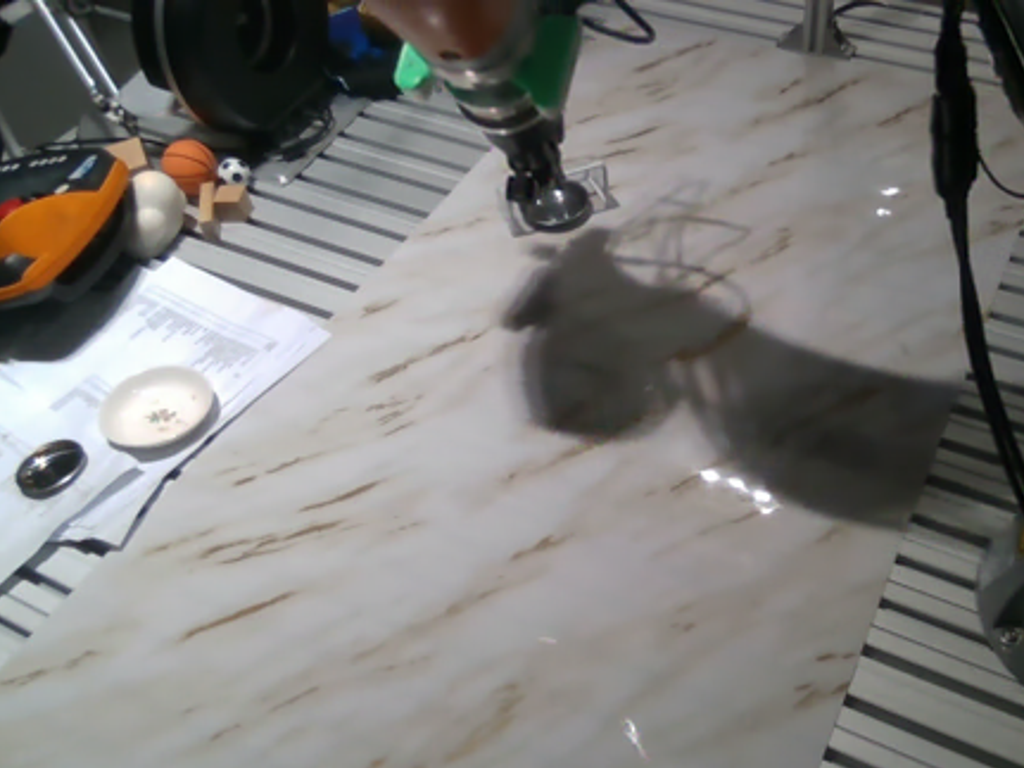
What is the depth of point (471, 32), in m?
0.769
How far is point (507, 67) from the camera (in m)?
0.840
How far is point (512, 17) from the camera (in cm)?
79.2
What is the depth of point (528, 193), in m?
1.004
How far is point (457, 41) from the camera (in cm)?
77.7
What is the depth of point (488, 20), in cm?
76.5
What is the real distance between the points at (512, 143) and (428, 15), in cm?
22.8
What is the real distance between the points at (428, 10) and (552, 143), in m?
0.315
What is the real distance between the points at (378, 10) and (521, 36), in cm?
12.1
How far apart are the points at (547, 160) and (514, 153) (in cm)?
5.3
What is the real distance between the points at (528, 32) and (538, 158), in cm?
19.0
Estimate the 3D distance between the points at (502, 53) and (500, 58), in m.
0.005
